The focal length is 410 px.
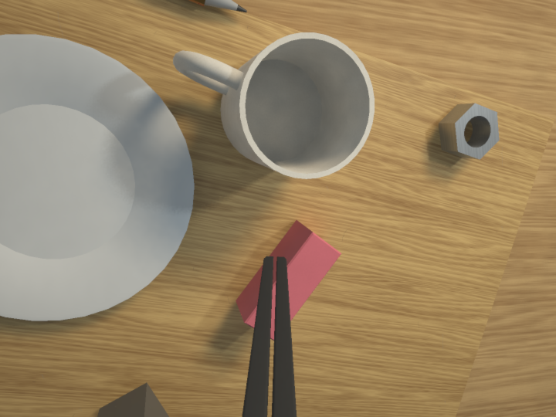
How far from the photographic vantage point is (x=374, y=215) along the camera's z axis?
33.4 cm

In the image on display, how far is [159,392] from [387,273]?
206 mm

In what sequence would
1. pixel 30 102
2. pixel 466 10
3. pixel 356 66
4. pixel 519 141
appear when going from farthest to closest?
pixel 519 141, pixel 466 10, pixel 30 102, pixel 356 66

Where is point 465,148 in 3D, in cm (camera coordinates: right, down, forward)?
(14.6, -4.7, 32.0)

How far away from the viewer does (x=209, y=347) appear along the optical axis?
0.319m

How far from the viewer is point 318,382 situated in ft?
1.154

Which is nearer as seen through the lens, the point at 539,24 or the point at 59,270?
the point at 59,270

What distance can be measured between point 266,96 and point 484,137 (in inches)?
7.03

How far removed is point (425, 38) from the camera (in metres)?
0.317

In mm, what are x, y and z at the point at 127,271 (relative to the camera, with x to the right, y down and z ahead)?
(-103, 43, 279)

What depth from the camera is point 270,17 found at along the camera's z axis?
0.284 metres

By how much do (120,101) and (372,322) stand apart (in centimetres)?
26.3

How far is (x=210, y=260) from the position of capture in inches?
12.04

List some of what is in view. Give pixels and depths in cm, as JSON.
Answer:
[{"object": "block", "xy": [301, 272], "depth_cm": 28.3}, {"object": "plate", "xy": [83, 180], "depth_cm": 26.9}, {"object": "nut", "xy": [479, 133], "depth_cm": 33.4}, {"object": "mug", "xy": [292, 103], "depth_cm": 29.4}]

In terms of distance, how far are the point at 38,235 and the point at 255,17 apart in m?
0.204

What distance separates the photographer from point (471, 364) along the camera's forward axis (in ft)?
1.288

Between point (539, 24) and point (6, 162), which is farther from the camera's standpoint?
point (539, 24)

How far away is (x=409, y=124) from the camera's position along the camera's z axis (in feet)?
1.069
